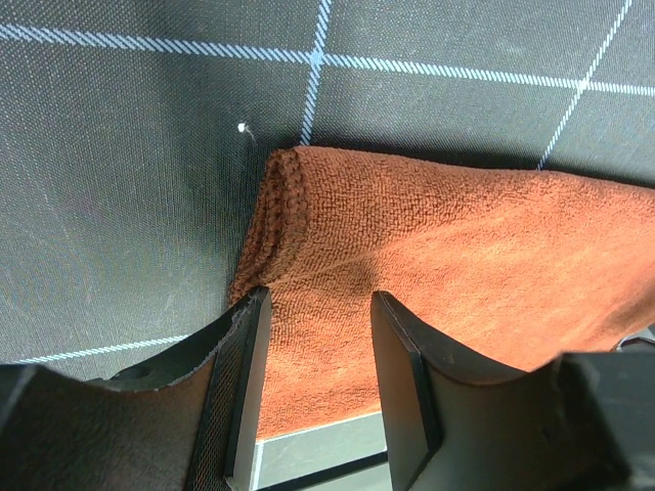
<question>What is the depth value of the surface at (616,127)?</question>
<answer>The estimated depth of the surface at (616,127) from the camera is 16.7 centimetres.</answer>
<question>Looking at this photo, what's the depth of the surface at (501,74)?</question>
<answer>The distance between the camera and the surface at (501,74) comes out to 13.1 centimetres.</answer>
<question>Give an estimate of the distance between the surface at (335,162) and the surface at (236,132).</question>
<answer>Taking depth into account, the surface at (335,162) and the surface at (236,132) are 3.0 centimetres apart.</answer>
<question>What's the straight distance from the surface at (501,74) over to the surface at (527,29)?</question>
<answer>From the surface at (501,74) to the surface at (527,29) it is 1.4 centimetres.</answer>
